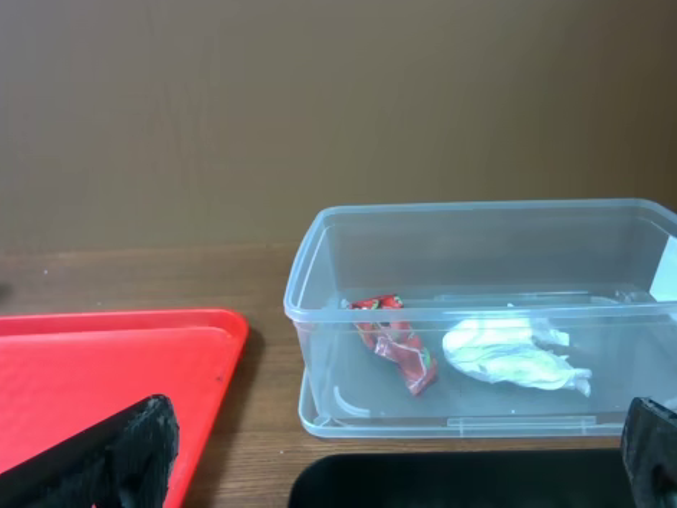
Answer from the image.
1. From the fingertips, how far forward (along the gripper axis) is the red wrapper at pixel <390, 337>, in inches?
6.8 inches
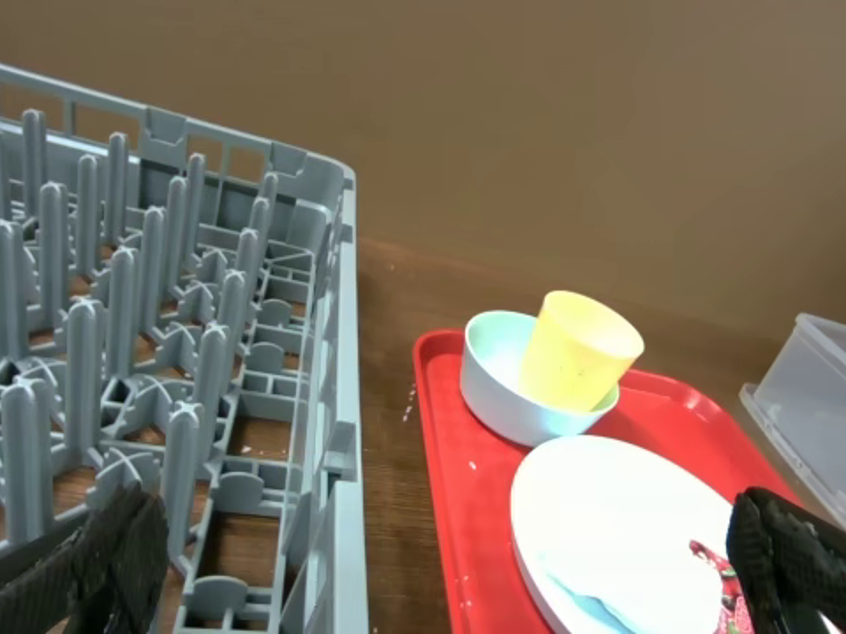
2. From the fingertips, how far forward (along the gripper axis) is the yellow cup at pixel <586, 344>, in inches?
9.9 inches
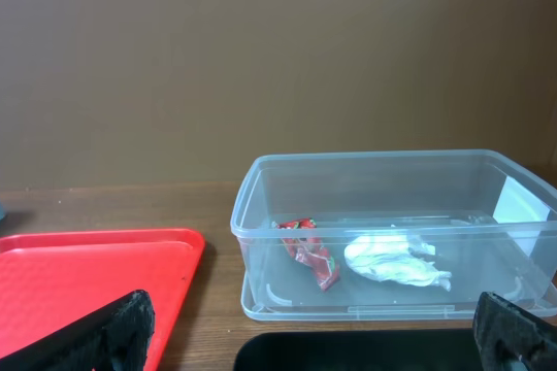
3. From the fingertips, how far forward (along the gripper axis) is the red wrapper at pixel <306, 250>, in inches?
6.8 inches
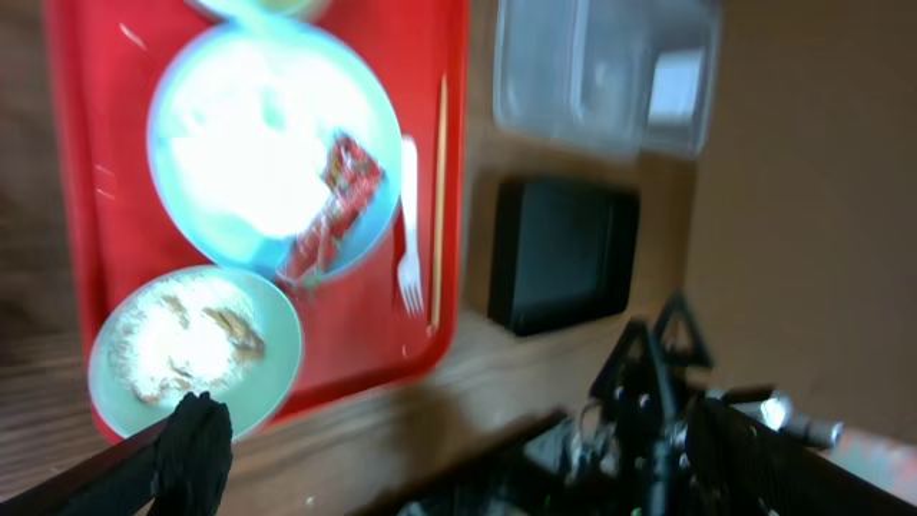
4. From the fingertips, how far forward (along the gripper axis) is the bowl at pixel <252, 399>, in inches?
7.4 inches
